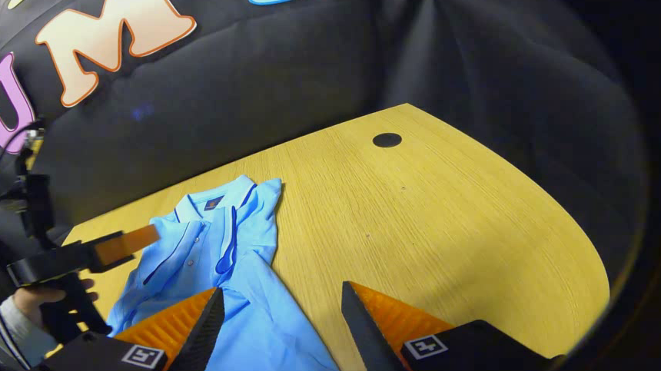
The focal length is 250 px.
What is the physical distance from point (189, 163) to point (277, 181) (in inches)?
10.03

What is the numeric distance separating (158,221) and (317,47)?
50.6 centimetres

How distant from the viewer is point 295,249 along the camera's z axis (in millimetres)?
290

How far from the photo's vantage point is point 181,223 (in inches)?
14.29

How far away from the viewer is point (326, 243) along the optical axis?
0.29 meters

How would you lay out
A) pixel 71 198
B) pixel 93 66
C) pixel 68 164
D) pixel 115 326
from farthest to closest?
pixel 71 198, pixel 68 164, pixel 93 66, pixel 115 326

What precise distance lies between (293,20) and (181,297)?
1.891 ft

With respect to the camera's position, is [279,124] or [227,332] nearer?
[227,332]

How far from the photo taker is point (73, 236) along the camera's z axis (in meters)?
0.38

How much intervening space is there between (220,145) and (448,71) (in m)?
0.66

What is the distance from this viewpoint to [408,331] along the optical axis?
8.8 centimetres

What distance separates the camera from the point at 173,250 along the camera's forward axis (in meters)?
0.30

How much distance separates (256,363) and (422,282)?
184mm

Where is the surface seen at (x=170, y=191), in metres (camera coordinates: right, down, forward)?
(-0.371, 0.017, 0.485)

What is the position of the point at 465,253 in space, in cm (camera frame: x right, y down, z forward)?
(15.2, 8.1, 23.1)

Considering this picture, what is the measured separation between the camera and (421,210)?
29.7 cm

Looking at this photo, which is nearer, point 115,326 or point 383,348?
point 383,348

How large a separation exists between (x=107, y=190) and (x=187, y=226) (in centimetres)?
34.5

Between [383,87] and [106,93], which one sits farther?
[383,87]

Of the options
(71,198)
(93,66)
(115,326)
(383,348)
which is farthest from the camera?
(71,198)

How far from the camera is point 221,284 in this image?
0.24m

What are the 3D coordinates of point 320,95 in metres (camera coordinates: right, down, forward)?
(-0.014, -0.223, 0.508)

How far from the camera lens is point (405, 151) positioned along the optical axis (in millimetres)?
407
